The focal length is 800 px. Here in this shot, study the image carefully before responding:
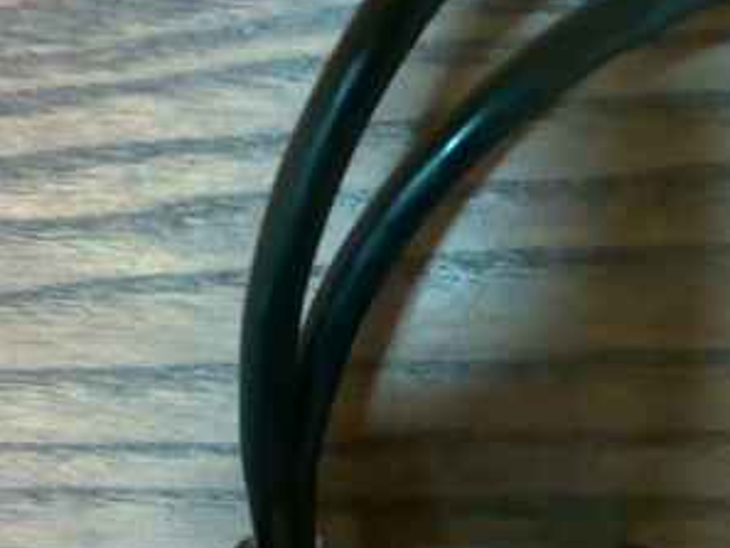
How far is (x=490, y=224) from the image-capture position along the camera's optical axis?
0.293ft

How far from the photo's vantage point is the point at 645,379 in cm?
8.8

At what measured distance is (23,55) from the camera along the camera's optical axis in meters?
0.099

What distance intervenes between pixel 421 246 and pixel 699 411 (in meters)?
0.037

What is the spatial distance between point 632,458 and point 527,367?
16mm

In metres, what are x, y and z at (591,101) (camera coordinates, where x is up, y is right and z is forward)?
(0.019, 0.025, 0.085)

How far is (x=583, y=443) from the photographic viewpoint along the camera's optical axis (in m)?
0.091

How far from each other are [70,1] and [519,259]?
60 mm

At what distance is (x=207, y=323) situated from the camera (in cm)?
10.0

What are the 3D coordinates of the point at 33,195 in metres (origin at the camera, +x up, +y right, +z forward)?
(0.009, -0.040, 0.102)

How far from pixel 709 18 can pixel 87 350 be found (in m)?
0.083

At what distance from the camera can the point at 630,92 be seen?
0.083m

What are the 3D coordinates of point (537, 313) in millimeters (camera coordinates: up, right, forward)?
(-5, 20, 90)

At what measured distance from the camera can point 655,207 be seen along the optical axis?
0.085 m

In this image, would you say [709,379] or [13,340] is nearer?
[709,379]

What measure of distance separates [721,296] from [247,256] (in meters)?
0.055

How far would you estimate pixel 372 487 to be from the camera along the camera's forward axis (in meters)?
0.098

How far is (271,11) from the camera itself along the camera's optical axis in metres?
0.092

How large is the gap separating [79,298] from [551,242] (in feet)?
0.191
